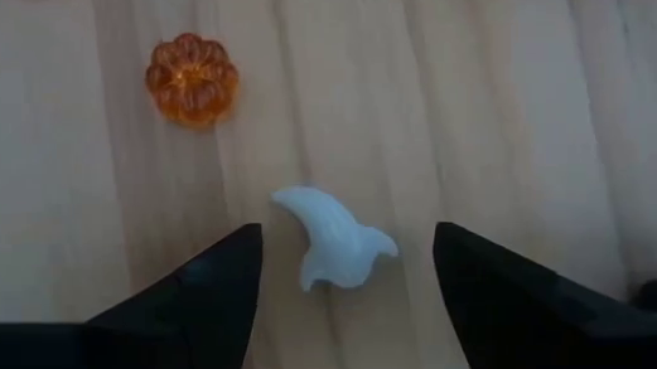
> How far does the white ghost lie from the point of view of this shot in inches? Digits only.
4.4
> How far should the jaws open to grab the orange pumpkin in inches? Digits only.
0.9
> how far away is the orange pumpkin from the camera in this shot
Use inches. Digits only.
4.1
